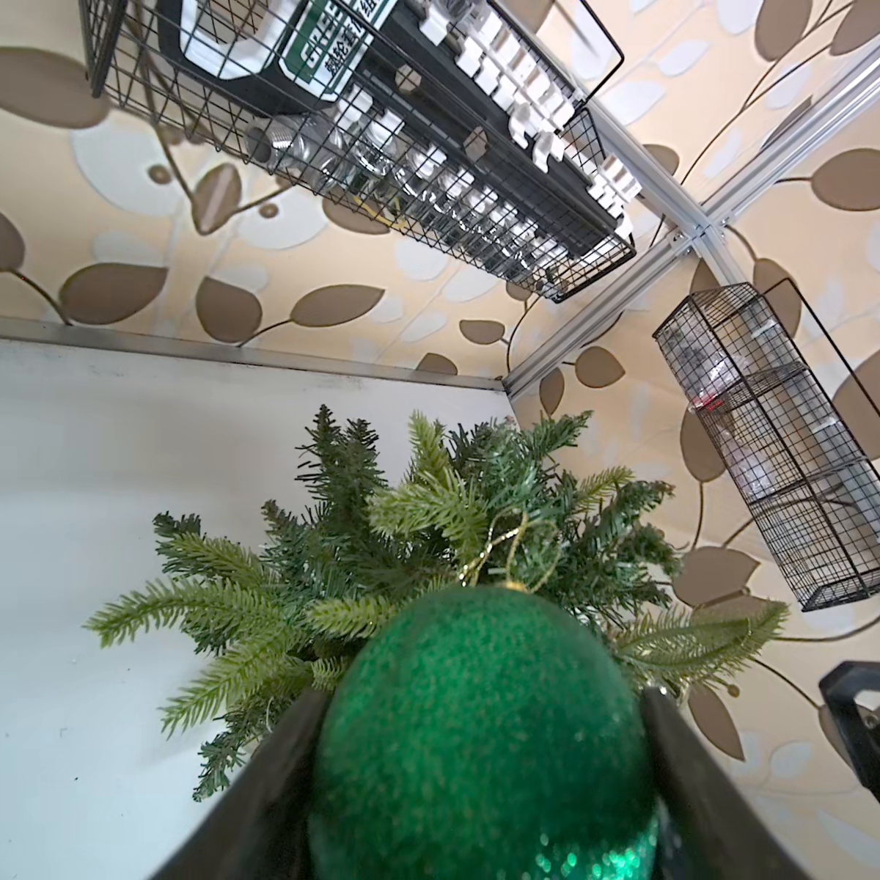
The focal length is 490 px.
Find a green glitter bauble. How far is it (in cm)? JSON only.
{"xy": [483, 771], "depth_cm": 6.4}
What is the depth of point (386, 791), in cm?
6.5
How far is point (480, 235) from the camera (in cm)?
35.5
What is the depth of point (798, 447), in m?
0.64
